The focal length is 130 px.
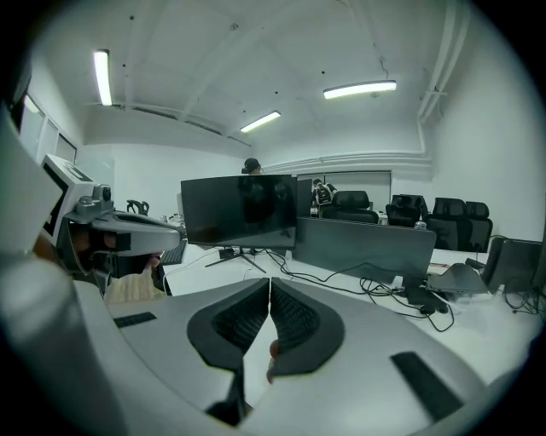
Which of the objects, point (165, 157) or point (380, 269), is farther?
point (165, 157)

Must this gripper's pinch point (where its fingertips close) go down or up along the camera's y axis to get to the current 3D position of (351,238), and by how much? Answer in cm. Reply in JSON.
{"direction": "down", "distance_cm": 5.1}

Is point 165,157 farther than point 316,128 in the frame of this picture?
No

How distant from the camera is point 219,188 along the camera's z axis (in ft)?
1.963

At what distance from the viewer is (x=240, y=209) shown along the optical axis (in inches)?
24.08

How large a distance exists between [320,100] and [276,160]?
217.3 centimetres

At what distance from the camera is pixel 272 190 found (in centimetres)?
58.2

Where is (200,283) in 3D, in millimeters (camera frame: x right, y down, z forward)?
(-321, 304, 484)

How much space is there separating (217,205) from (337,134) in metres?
3.392

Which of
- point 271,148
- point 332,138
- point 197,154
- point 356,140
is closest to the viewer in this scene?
point 356,140

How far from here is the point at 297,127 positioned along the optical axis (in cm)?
332.2

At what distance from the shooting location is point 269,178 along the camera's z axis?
57.3 centimetres

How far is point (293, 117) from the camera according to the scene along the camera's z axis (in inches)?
120.92

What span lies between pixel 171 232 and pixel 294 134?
4.151 m

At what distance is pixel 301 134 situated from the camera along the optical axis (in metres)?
3.296

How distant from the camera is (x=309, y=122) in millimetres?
3065

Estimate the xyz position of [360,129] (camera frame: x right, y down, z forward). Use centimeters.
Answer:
(200.3, -197.9, 231.4)

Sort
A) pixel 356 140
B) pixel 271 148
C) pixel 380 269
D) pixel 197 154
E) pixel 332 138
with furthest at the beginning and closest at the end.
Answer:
pixel 271 148
pixel 197 154
pixel 332 138
pixel 356 140
pixel 380 269

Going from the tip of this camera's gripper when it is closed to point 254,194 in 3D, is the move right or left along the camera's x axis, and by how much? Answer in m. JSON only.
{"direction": "left", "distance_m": 0.082}

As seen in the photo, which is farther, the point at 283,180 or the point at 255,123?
the point at 255,123

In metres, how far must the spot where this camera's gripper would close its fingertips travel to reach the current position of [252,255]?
0.706

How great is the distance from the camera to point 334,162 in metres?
2.917

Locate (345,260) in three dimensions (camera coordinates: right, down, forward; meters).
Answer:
(0.330, 0.208, 0.533)

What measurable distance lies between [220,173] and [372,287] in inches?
167.10

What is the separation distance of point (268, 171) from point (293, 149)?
1134mm

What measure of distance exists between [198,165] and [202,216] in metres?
3.385

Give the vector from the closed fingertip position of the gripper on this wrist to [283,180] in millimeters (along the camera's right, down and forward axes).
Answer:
(52, -209, 464)
